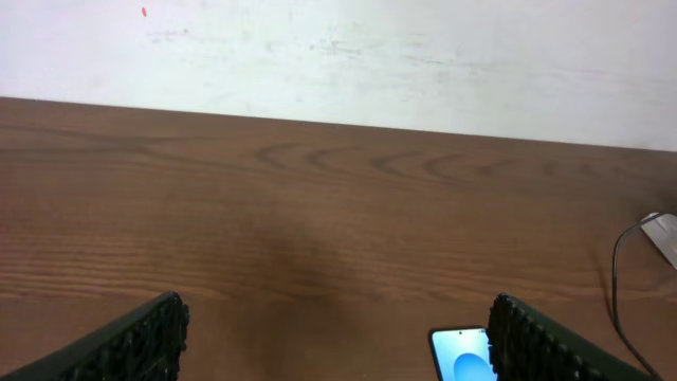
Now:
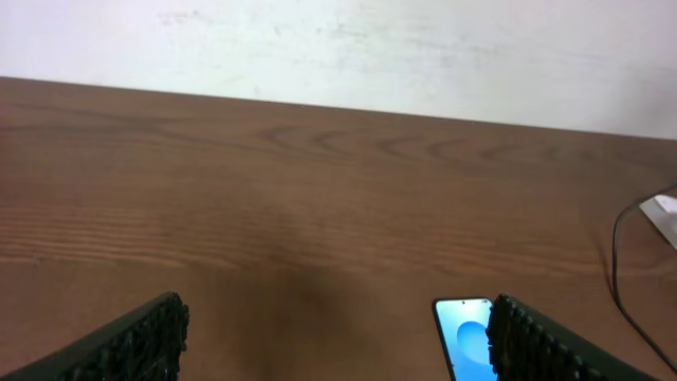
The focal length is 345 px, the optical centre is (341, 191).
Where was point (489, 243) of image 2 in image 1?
[486, 267]
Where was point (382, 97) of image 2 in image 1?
[377, 113]
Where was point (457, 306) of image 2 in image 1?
[454, 337]
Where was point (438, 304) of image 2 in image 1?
[434, 335]
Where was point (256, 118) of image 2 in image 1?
[249, 136]
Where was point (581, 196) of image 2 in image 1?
[579, 213]
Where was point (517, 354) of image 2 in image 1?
on the gripper
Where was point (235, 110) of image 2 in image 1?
[227, 128]
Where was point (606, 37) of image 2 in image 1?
[604, 52]
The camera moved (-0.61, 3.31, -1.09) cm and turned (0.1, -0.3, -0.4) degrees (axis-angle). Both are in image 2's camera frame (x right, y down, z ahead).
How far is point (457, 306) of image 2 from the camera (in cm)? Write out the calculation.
Same point in image 1: (454, 337)
Lens distortion: small
With the camera's turn undone = (454, 337) rotated by (-0.1, 0.3, 0.4) degrees = (455, 339)
Shift in y = 339 - 306 = 33 px
Pixels from centre = 339 - 191 = 148 px
Depth = (focal length × move down - pixels from centre × move ahead) / shift = (345 × 3.31 - 148 × (-1.09)) / 33 = (1141.95 - (-161.32)) / 33 = 1303.27 / 33 = 39.5 cm
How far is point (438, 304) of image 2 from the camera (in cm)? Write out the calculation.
Same point in image 1: (434, 335)
Lens distortion: small
With the camera's turn undone = (434, 335) rotated by (-0.1, 0.3, 0.4) degrees = (435, 337)
Shift in y = 337 - 304 = 33 px
Pixels from centre = 337 - 191 = 146 px
Depth = (focal length × move down - pixels from centre × move ahead) / shift = (345 × 3.31 - 146 × (-1.09)) / 33 = (1141.95 - (-159.14)) / 33 = 1301.09 / 33 = 39.4 cm
